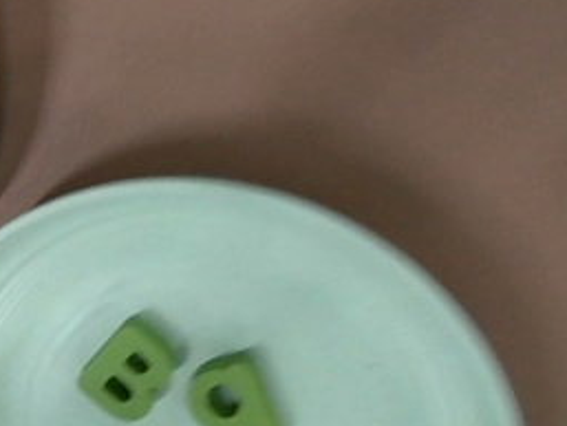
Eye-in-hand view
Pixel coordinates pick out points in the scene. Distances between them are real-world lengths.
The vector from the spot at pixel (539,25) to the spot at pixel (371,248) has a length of 78 millimetres.
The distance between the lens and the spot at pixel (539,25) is 246 millimetres.
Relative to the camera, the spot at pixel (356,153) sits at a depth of 261 millimetres.
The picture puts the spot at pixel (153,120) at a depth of 261 millimetres.
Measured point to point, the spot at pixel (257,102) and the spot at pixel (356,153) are 33 millimetres apart.
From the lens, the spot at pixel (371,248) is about 241 millimetres away.
